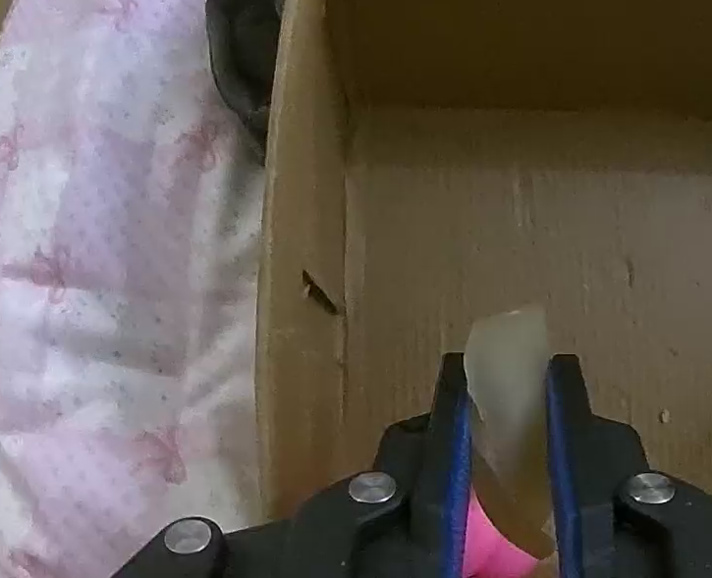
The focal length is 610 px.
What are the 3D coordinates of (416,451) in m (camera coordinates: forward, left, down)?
(0.096, -0.009, 0.027)

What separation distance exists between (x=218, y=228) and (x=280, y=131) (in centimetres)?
13.7

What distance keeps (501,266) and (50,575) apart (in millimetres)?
215

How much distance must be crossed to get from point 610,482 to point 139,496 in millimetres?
175

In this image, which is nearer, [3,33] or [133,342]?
[133,342]

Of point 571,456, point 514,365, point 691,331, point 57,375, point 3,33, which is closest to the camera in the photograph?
point 571,456

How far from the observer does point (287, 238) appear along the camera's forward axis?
0.416ft

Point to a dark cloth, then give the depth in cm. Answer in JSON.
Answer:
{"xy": [242, 36], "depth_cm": 23.9}

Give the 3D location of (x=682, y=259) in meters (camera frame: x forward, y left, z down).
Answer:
(0.209, -0.125, -0.009)

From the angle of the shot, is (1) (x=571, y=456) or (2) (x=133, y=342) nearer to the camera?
(1) (x=571, y=456)

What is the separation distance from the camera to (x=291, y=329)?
132 millimetres

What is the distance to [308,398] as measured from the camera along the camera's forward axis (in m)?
0.149

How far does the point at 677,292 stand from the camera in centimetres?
20.7

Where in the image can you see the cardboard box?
(310, 154)

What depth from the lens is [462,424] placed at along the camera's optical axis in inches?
4.00

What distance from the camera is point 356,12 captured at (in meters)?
0.164

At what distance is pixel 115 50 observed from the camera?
0.862ft

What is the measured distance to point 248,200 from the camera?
0.252 m

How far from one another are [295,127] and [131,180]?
150 mm
